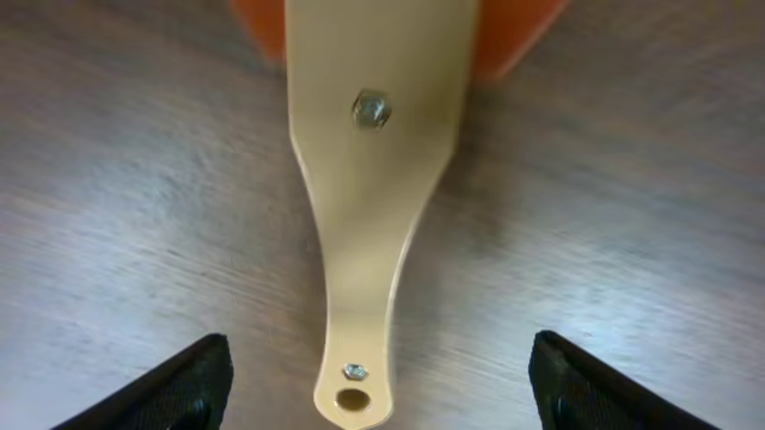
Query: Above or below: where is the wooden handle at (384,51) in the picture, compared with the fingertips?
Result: above
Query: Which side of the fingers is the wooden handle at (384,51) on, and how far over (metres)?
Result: right 0.001m
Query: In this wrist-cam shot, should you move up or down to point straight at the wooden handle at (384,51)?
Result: up
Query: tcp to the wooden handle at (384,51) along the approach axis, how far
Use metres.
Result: 0.006m
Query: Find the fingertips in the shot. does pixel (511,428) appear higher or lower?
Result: lower
